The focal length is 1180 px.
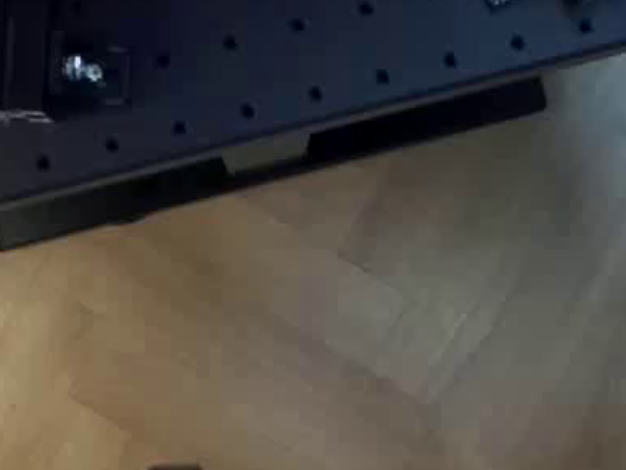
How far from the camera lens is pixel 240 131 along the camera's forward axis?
592 millimetres

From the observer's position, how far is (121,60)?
591 millimetres

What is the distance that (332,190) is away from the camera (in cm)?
137.6

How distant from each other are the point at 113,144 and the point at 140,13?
65 millimetres

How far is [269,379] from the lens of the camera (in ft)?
4.446

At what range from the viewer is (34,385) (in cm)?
134.3

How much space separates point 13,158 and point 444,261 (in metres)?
0.843

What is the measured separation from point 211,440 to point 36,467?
8.03 inches

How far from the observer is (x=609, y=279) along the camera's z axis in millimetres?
1377

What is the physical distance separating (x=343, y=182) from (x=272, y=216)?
90mm

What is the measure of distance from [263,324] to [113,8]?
2.613 feet

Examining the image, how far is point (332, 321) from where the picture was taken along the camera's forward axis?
1363 mm

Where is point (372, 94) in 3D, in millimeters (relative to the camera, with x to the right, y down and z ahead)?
(29, -69, 596)

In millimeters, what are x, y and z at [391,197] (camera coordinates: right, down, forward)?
(91, -42, 1377)

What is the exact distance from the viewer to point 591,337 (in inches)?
53.99

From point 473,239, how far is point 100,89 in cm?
84.2

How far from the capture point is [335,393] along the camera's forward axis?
135.7 centimetres

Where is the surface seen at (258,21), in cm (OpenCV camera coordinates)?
(-2.7, -10.3, 59.6)
